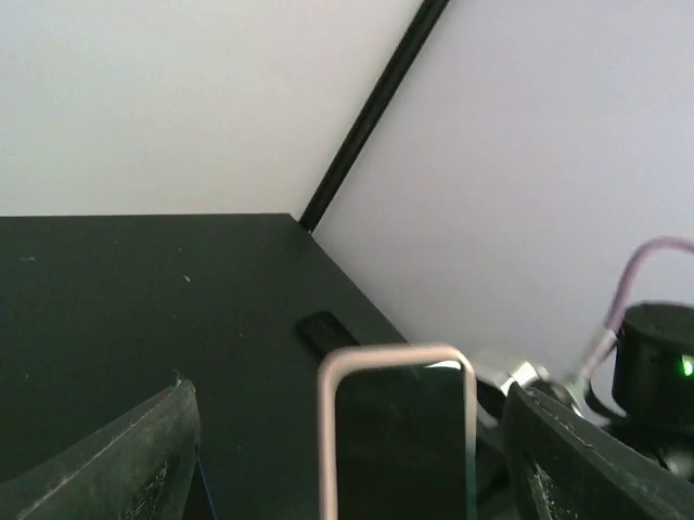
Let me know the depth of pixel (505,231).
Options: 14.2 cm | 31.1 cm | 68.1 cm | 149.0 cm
68.1 cm
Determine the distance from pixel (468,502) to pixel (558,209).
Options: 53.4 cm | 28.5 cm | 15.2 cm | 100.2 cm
53.4 cm
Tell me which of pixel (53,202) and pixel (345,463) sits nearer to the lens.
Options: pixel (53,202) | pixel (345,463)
pixel (345,463)
